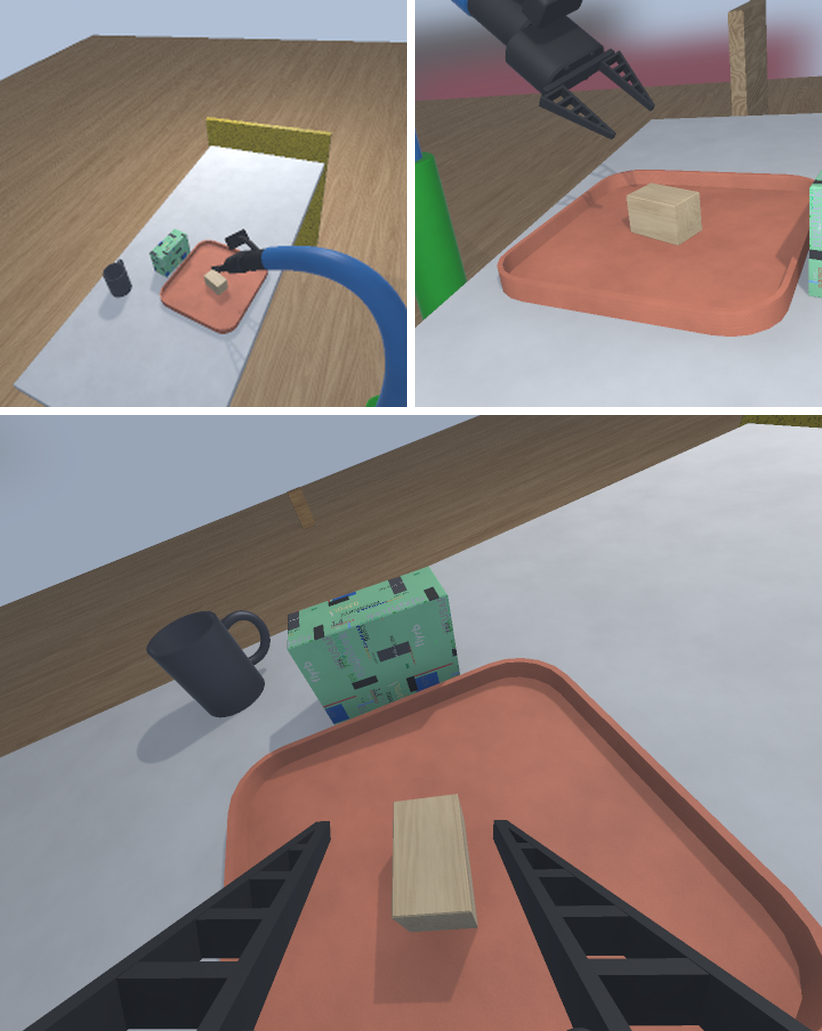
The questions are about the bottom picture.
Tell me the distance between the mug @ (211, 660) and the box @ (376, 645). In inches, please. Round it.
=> 6 inches.
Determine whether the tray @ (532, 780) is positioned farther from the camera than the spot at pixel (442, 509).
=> No.
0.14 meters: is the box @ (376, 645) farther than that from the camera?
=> Yes.
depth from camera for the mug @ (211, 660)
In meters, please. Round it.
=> 0.31 meters.
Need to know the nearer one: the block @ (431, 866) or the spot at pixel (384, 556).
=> The block @ (431, 866).
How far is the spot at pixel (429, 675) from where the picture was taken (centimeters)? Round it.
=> 30 centimeters.
